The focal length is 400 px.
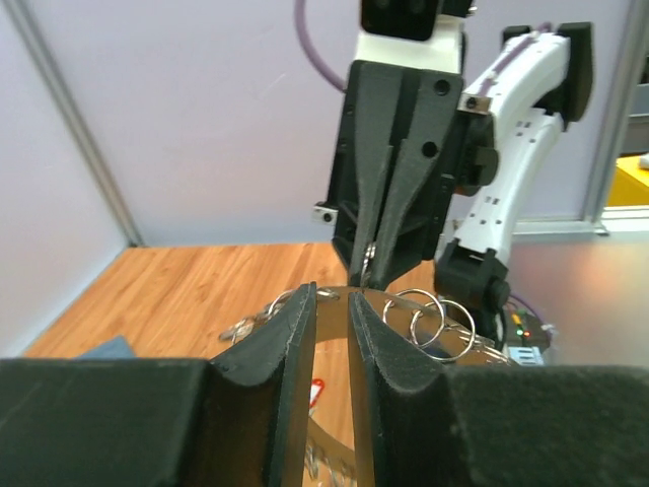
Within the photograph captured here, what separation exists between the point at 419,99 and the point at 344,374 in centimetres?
43.7

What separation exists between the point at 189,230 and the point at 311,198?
12.82 inches

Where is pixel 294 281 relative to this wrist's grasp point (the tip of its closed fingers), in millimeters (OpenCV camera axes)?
(-67, 46, 593)

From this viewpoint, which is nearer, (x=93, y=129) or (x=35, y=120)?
(x=35, y=120)

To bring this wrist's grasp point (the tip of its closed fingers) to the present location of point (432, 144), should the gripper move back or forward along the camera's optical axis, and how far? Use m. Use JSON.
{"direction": "forward", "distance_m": 0.043}

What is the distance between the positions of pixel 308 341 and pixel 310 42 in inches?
26.83

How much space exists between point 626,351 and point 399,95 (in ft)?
1.70

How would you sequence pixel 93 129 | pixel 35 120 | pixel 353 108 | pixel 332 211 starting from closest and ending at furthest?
pixel 353 108 < pixel 332 211 < pixel 35 120 < pixel 93 129

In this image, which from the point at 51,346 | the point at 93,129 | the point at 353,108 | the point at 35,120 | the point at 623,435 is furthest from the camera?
the point at 93,129

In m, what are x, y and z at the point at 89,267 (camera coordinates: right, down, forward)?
(-0.529, 0.044, 0.861)

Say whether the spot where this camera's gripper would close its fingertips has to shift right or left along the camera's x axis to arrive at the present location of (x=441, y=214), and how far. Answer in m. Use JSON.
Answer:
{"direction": "right", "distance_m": 0.063}

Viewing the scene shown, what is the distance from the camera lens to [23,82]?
0.73 m

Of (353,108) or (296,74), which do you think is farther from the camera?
(296,74)

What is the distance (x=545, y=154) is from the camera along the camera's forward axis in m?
0.49

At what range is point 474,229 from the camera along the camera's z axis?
1.614 ft

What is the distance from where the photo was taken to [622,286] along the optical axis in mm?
608

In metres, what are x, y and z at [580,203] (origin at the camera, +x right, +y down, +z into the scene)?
(0.478, -0.084, 0.750)

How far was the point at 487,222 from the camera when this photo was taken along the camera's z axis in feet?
1.59

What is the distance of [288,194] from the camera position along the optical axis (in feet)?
2.79

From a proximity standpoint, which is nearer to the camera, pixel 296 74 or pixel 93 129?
pixel 296 74

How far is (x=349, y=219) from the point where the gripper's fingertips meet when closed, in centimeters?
8.4

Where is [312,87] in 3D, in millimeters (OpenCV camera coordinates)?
(-33, -290, 718)

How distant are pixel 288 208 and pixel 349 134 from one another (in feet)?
2.17

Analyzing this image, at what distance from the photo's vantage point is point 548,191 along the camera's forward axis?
2.453 feet

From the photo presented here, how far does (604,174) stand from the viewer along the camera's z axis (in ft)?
2.30

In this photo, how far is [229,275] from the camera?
789mm

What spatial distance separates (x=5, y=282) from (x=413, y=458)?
2.842 ft
